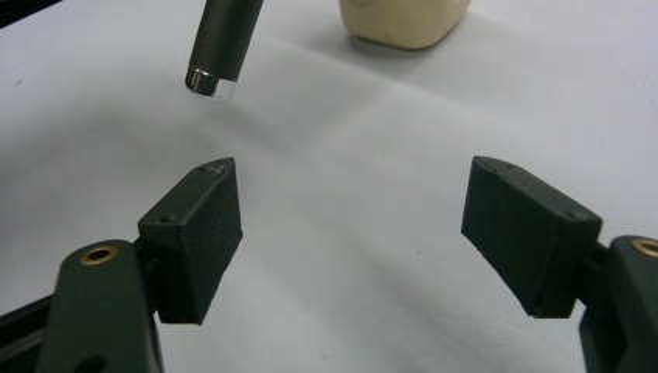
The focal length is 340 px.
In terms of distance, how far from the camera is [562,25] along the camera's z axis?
240 mm

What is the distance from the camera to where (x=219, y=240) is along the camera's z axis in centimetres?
8.7

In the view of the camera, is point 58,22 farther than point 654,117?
Yes

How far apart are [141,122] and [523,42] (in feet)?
0.914

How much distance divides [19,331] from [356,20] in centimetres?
24.9

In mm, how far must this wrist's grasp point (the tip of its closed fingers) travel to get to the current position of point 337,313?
56

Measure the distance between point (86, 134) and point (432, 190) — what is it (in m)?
0.247

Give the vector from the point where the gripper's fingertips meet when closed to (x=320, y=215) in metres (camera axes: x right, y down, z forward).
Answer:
(-0.013, 0.008, 0.061)

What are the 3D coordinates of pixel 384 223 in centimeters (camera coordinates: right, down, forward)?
(2.7, 1.8, 16.5)

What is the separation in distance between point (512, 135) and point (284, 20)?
0.223 m

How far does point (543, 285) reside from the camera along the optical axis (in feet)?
0.248

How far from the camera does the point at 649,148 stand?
16.8 cm

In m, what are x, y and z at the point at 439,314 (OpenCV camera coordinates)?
(0.045, 0.052, 0.135)

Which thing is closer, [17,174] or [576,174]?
[576,174]

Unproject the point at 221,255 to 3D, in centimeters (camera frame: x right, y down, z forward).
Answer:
(-2.8, 1.8, 8.9)

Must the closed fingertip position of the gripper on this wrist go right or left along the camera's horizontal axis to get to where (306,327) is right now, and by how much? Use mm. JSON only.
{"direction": "left", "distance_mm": 18}

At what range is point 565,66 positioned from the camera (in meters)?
0.214

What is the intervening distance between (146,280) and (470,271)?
125mm

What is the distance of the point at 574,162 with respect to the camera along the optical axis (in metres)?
0.170

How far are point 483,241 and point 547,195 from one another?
2.4cm

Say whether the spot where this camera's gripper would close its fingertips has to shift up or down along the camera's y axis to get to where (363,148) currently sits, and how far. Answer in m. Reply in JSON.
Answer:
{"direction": "up", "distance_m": 0.028}

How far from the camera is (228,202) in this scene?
0.310ft

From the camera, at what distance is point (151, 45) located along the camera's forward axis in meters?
0.316

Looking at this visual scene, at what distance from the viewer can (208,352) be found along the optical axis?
0.140m

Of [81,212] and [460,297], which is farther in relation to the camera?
[81,212]

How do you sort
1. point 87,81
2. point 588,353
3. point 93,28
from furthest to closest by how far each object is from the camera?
point 93,28 > point 87,81 > point 588,353

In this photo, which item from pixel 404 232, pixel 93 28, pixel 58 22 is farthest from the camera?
pixel 58 22
